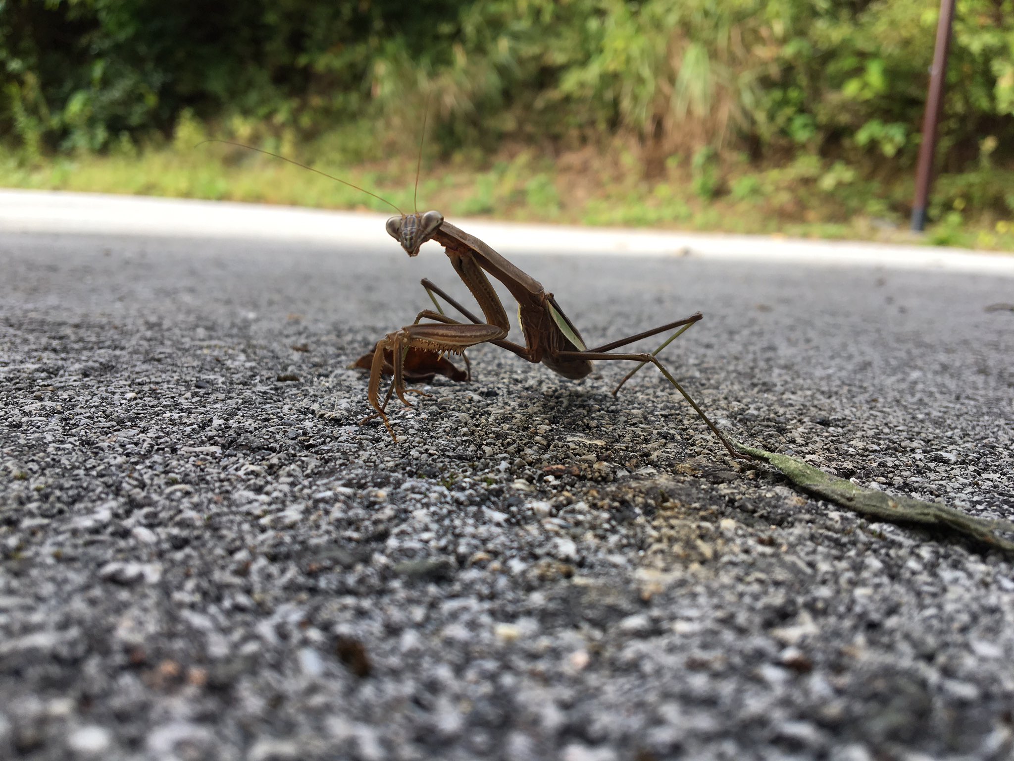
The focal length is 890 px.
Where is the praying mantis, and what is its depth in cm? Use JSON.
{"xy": [493, 324], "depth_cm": 17.1}
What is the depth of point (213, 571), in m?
0.115
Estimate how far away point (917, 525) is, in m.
0.132
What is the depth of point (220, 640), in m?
0.104
